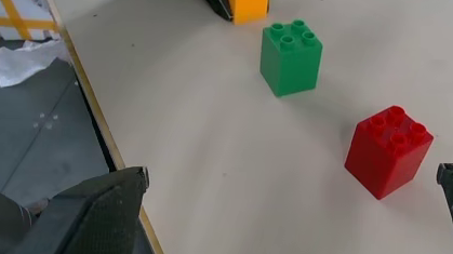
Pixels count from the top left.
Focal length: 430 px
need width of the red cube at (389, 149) My estimate is 47 millimeters.
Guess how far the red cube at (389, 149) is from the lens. Depth: 224 millimeters.
